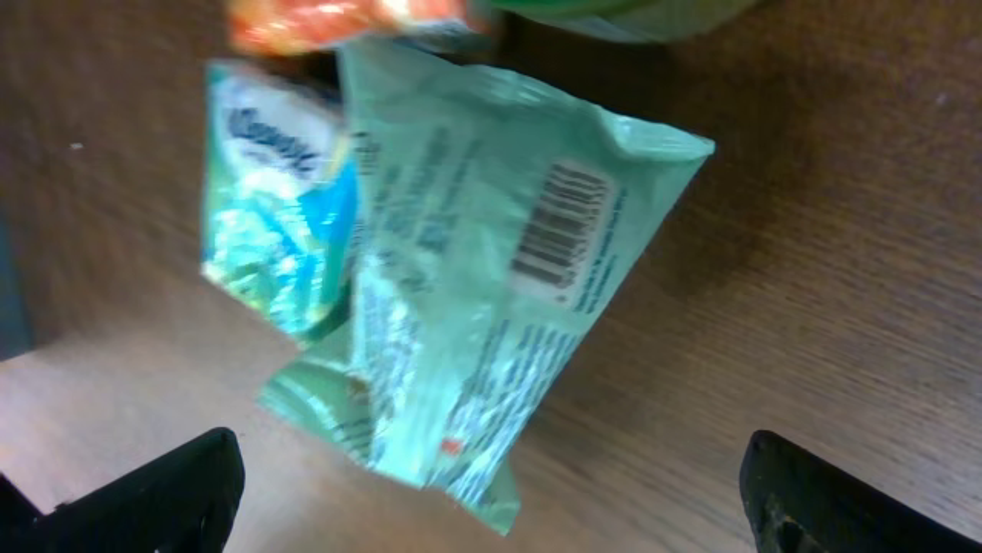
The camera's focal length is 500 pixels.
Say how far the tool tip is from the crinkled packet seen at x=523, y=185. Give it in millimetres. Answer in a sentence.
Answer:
Measured from the fingertips, the crinkled packet seen at x=523, y=185 is 53mm away.
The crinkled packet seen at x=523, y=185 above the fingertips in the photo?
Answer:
Yes.
